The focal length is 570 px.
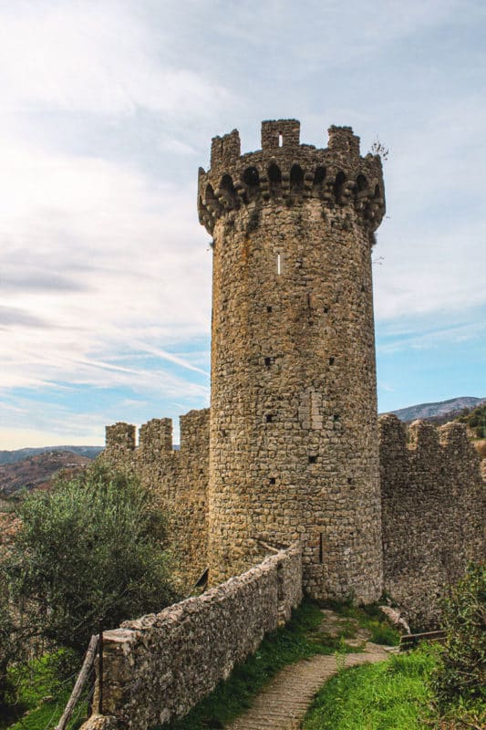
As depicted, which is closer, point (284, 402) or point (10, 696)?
point (10, 696)

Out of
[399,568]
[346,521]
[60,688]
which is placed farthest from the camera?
[399,568]

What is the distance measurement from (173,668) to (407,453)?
12.3 meters

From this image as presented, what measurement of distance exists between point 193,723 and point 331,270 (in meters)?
10.5

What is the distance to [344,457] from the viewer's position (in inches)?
548

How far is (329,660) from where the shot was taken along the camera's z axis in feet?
33.4

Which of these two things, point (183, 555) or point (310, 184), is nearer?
point (310, 184)

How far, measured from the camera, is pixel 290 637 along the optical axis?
11.0 meters

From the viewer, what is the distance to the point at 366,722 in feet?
23.1

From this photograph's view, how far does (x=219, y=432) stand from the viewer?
1491cm

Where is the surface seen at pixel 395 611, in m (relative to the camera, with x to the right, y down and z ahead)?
(3.67, 5.94, 13.71)

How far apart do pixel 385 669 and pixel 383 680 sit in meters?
0.40

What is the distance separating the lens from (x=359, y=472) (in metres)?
14.2

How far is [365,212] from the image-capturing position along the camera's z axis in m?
15.6

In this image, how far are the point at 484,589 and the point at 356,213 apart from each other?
1093 centimetres

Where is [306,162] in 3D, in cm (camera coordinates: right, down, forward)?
(161, -508, 1432)

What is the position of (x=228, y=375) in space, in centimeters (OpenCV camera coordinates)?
(-38, 27, 1480)

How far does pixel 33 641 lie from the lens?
36.0 ft

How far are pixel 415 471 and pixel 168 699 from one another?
12.6 m

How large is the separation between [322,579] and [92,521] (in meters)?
5.42

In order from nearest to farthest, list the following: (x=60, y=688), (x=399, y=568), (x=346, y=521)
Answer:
1. (x=60, y=688)
2. (x=346, y=521)
3. (x=399, y=568)

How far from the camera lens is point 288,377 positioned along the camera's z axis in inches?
547
